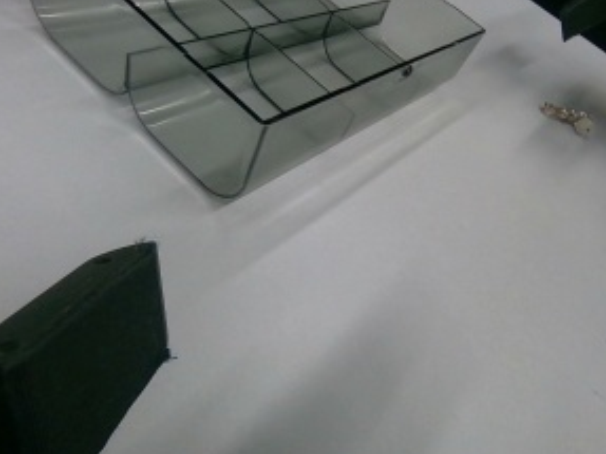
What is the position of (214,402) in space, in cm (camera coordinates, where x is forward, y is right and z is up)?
(13.1, -2.5, -4.9)

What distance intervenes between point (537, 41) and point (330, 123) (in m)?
0.34

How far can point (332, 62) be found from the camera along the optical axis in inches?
10.06

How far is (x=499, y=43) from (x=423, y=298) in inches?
11.53

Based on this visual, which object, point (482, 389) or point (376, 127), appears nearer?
point (482, 389)

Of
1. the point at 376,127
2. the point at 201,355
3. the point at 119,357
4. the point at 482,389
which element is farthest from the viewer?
the point at 376,127

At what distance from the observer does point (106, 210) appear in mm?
157

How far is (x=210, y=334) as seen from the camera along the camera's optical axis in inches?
5.61

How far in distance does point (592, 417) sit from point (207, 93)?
186 millimetres

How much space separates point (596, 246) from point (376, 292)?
0.502 ft

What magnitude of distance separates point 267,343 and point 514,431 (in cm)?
9.3

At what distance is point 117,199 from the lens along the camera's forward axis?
0.16m

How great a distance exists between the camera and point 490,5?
425mm

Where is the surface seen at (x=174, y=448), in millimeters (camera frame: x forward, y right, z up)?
(121, -33, -57)

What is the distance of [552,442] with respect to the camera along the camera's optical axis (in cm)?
15.7

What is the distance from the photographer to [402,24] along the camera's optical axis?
27.8cm

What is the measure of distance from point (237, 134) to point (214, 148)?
0.02 m

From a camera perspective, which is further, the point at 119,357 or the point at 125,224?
the point at 125,224

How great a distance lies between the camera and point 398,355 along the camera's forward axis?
159 mm

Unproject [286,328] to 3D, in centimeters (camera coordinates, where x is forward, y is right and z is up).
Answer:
(15.2, -0.5, -3.3)

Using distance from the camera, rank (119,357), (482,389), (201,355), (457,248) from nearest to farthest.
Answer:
(119,357) → (201,355) → (482,389) → (457,248)

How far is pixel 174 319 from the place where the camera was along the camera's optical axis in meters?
0.14

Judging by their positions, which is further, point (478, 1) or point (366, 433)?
point (478, 1)
